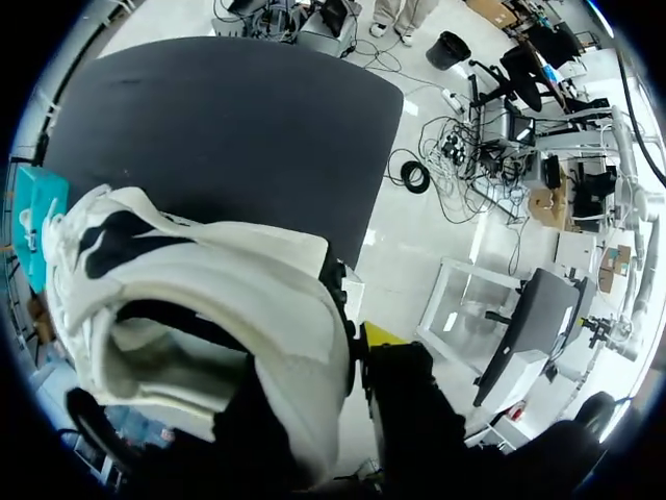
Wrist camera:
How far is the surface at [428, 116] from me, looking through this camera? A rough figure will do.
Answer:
1173 mm
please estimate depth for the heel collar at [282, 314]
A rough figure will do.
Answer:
78 mm
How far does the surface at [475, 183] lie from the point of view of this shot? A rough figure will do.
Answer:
1228 mm
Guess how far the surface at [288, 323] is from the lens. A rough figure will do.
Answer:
77 mm
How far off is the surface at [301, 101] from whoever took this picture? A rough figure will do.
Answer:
333 mm
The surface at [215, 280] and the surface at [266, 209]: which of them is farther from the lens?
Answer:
the surface at [266, 209]
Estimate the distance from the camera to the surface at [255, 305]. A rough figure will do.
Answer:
74 mm
